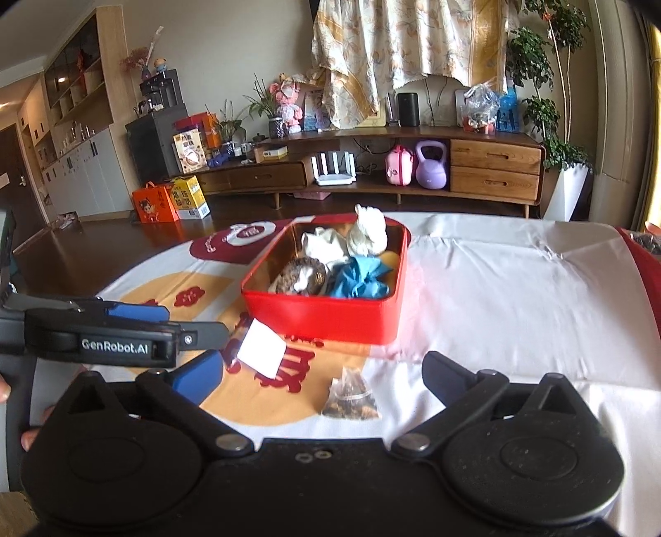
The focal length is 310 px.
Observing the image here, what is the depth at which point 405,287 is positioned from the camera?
41.3 centimetres

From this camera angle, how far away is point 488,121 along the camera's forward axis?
1296 mm

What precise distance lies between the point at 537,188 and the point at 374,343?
1.539 m

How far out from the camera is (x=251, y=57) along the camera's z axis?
5.595ft

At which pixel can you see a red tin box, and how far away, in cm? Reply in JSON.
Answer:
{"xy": [318, 316], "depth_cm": 33.3}

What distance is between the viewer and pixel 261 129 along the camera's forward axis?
79.65 inches

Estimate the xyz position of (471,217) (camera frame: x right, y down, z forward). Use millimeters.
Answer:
(292, -126, 553)

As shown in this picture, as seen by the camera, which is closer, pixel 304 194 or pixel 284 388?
pixel 284 388

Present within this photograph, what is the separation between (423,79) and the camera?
146.6 centimetres

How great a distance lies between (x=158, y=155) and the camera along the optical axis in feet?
6.757

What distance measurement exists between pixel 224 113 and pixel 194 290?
2119 millimetres

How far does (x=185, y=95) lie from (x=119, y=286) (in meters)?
2.290

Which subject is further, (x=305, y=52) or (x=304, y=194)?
(x=304, y=194)

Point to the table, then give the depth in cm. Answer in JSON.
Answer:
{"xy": [517, 289], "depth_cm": 36.8}

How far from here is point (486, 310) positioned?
0.350 m

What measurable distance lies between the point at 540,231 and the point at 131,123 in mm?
2775

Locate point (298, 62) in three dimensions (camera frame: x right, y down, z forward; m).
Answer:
(-0.166, -1.436, 1.637)

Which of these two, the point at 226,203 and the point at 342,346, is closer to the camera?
the point at 342,346

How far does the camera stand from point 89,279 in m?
1.750
